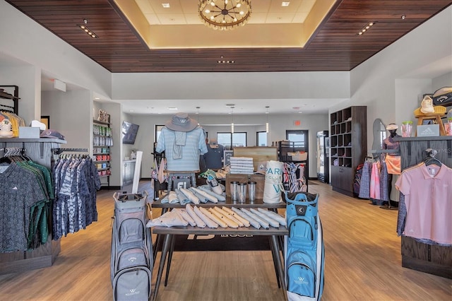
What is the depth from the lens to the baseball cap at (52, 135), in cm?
313.3
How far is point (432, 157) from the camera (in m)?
2.65
